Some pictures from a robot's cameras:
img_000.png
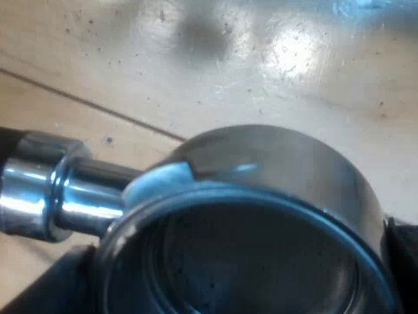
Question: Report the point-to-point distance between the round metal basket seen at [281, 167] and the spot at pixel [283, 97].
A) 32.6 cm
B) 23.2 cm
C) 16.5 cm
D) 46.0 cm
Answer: C) 16.5 cm

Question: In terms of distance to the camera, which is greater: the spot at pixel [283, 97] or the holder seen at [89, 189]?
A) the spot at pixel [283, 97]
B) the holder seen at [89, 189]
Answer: A) the spot at pixel [283, 97]

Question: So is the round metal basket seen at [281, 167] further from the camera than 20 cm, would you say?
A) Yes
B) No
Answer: B) No

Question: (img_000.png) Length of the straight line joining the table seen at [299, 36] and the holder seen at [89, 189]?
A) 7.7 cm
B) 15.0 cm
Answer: B) 15.0 cm

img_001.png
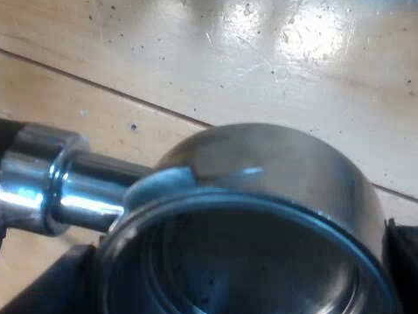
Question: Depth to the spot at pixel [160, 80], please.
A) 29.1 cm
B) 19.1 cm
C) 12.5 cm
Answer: A) 29.1 cm

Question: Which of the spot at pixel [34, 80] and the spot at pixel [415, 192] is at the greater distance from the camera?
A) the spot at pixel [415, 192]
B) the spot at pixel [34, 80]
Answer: B) the spot at pixel [34, 80]

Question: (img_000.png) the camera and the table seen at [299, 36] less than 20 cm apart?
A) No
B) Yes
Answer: A) No

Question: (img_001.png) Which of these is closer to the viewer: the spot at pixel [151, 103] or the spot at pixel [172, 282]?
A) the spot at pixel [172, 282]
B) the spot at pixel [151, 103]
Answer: A) the spot at pixel [172, 282]

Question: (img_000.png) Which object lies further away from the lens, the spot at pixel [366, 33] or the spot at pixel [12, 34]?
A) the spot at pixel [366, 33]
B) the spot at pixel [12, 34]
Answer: B) the spot at pixel [12, 34]

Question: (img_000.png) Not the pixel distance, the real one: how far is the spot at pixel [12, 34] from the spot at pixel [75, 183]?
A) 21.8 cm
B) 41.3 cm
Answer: A) 21.8 cm

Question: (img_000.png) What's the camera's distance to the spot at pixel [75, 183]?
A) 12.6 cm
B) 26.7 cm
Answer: A) 12.6 cm

